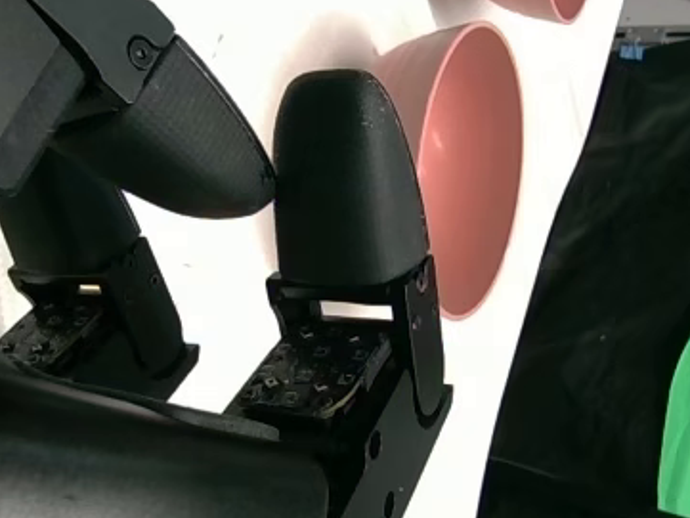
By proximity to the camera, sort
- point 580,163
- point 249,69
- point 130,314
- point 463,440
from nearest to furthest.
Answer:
point 130,314 < point 249,69 < point 463,440 < point 580,163

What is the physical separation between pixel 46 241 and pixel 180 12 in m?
0.134

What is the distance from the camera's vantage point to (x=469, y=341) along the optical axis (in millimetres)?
526

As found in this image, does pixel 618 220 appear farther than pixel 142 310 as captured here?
Yes

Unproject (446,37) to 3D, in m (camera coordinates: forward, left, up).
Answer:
(0.279, -0.037, 0.081)

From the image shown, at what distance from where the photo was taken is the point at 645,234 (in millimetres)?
956

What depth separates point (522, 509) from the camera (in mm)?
893

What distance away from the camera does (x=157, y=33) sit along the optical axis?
0.297ft

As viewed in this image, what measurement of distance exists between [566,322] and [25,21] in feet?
3.075

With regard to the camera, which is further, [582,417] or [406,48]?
[582,417]

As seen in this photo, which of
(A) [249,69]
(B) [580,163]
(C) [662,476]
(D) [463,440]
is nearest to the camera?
(A) [249,69]

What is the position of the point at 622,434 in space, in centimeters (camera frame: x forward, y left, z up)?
(88.0, -32.7, -20.8)

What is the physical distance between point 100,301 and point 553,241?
912 mm

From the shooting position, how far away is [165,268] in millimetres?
247

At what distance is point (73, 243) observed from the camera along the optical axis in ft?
0.430

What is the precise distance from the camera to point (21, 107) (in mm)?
77

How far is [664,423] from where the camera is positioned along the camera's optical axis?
866 millimetres

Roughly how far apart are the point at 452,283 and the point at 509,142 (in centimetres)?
7.7

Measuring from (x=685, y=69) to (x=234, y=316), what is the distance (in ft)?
3.011

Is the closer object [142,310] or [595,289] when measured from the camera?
[142,310]

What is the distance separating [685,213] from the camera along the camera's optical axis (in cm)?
94.9

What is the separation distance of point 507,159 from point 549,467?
63.0 centimetres

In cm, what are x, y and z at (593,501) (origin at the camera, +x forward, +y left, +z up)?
(85.7, -28.7, -28.0)
